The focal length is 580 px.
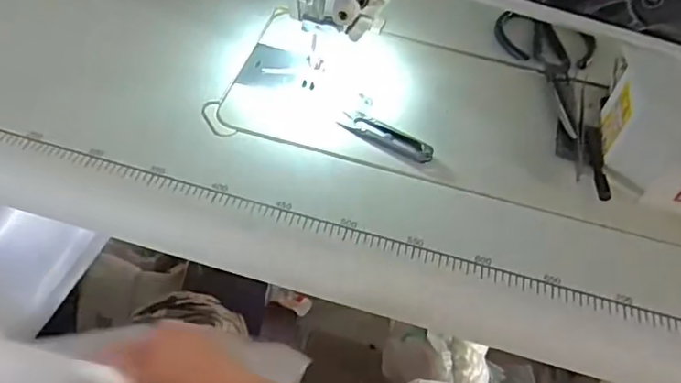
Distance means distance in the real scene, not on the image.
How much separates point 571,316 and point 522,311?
0.04 metres

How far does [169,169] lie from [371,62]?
0.722 feet

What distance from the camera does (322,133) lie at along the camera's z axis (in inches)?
19.46

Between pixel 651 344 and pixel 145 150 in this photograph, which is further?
pixel 145 150

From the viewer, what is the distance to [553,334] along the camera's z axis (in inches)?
16.07

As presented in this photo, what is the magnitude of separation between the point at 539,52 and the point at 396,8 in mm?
151

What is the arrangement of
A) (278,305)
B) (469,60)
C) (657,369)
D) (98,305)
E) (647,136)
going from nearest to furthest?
1. (657,369)
2. (647,136)
3. (469,60)
4. (98,305)
5. (278,305)

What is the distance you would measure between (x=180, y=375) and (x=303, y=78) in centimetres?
29.7

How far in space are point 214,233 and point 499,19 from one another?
0.39 metres

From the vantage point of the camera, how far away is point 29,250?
2.517ft

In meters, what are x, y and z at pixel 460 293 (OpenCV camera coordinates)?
(0.085, 0.072, 0.415)

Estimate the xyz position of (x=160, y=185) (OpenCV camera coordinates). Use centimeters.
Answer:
(-13.6, -0.4, 44.1)

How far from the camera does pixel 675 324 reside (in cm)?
40.7

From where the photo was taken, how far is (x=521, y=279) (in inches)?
16.59

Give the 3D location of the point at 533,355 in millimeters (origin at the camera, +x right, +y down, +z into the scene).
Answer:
(135, 114, 409)

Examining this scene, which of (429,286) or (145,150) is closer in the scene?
(429,286)

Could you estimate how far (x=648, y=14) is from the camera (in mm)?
361

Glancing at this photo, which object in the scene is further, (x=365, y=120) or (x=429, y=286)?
(x=365, y=120)

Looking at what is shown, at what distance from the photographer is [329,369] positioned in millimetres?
1048

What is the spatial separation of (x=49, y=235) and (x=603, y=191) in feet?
2.27

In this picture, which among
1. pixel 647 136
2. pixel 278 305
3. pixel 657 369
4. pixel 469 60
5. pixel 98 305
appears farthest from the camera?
pixel 278 305

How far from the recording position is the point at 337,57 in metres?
0.55

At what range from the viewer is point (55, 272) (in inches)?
32.20
